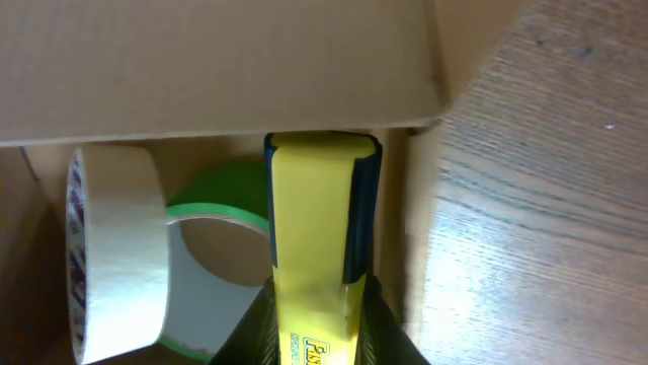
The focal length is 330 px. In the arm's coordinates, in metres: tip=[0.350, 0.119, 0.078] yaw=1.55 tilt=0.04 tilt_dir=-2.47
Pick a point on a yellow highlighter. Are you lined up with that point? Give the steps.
Yellow highlighter: at (322, 162)
Where the gripper would land: (320, 302)
Gap right in the image ≈ 0.001 m
Gap up in the image ≈ 0.046 m
Image right, in the arm's axes = (cos(yaw), sin(yaw)) = (cos(1.55), sin(1.55)) = (0.021, 1.000)
Image up, in the arm's axes = (-sin(yaw), cos(yaw)) = (-1.000, 0.021)
Move = gap right * image right + gap up * image up = 0.001 * (0.021, 1.000) + 0.046 * (-1.000, 0.021) = (-0.046, 0.002) m
Goal = tip + move = (0.350, 0.119) + (-0.046, 0.002) = (0.304, 0.121) m
Length of the move = sqrt((-0.046)^2 + 0.002^2) = 0.046 m
Lined up (within 0.02 m)? 0.046 >= 0.02, so no
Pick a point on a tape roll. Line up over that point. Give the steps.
Tape roll: at (115, 214)
Where the gripper would land: (320, 302)
Gap right in the image ≈ -0.070 m
Gap up in the image ≈ 0.016 m
Image right, in the arm's axes = (cos(yaw), sin(yaw)) = (cos(1.55), sin(1.55)) = (0.021, 1.000)
Image up, in the arm's axes = (-sin(yaw), cos(yaw)) = (-1.000, 0.021)
Move = gap right * image right + gap up * image up = -0.070 * (0.021, 1.000) + 0.016 * (-1.000, 0.021) = (-0.017, -0.070) m
Goal = tip + move = (0.350, 0.119) + (-0.017, -0.070) = (0.333, 0.049) m
Length of the move = sqrt((-0.017)^2 + (-0.070)^2) = 0.072 m
Lined up before the move (within 0.02 m)? 0.072 >= 0.02, so no
